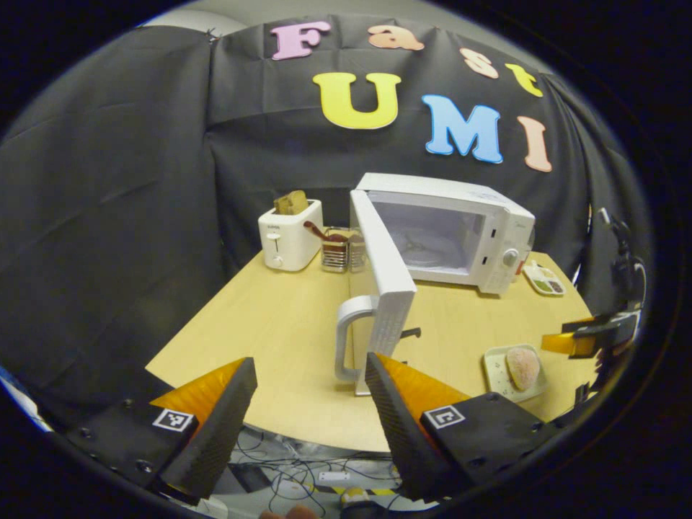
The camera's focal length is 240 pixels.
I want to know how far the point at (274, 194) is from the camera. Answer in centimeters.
97.1
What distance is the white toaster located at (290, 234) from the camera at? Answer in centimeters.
61.3
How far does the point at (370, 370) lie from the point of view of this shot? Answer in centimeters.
13.2
